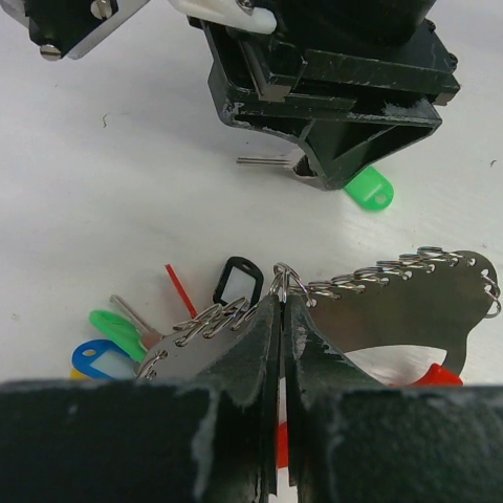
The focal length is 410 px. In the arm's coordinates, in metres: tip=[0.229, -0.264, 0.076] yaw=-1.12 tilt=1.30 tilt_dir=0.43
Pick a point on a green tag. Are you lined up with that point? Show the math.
Green tag: pixel (372, 191)
Spot straight below the gripper: (274, 340)
Gap right in the picture ≈ 0.058 m
Gap up in the picture ≈ 0.088 m
Picture right, in the arm's axes = (cos(yaw), sin(yaw)) = (cos(-1.12), sin(-1.12)) = (0.436, -0.900)
Picture up, in the arm's axes = (-sin(yaw), cos(yaw)) = (0.900, 0.436)
Move = gap right * picture right + gap up * picture up = 0.058 * (0.436, -0.900) + 0.088 * (0.900, 0.436) = (0.104, -0.014) m
Goal = tip + move = (0.229, -0.264) + (0.104, -0.014) = (0.333, -0.278) m
Length of the move = sqrt(0.104^2 + (-0.014)^2) = 0.105 m
Lined up (within 0.02 m)? 0.105 >= 0.02, so no
